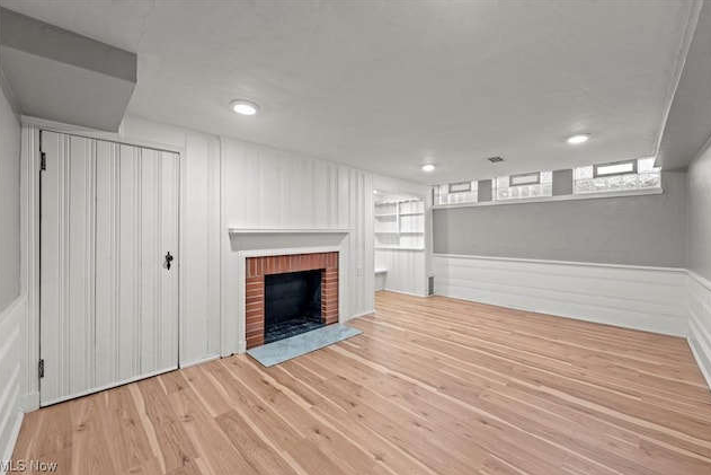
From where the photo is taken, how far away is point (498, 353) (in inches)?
117

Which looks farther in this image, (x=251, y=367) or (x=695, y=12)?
(x=251, y=367)

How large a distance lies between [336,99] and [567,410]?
2.78 m

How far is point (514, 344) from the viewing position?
3235mm

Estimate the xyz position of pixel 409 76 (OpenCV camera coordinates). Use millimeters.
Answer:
(333, -991, 1752)

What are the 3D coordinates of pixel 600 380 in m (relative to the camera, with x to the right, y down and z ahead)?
(2.10, 1.23, 2.44)

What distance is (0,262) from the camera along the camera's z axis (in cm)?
150

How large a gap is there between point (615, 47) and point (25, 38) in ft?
9.28

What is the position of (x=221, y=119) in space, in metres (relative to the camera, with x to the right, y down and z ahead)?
(-1.14, -1.01, 2.42)

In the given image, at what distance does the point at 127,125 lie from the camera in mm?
2342

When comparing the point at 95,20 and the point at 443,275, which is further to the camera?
the point at 443,275

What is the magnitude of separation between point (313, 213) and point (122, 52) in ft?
7.80

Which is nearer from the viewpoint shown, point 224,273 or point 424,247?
point 224,273

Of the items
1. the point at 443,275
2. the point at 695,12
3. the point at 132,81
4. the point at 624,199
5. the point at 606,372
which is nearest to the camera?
the point at 695,12

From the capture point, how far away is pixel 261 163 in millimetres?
3171

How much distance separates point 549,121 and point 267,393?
128 inches

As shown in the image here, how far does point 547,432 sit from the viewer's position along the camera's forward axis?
180 cm

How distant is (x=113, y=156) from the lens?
229 centimetres

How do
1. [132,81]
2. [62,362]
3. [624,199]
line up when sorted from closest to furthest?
[132,81] < [62,362] < [624,199]

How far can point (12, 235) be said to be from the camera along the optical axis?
1.75 metres

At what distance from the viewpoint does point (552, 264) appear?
448 centimetres

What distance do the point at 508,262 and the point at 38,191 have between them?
5743 mm

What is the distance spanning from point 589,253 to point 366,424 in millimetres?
4189
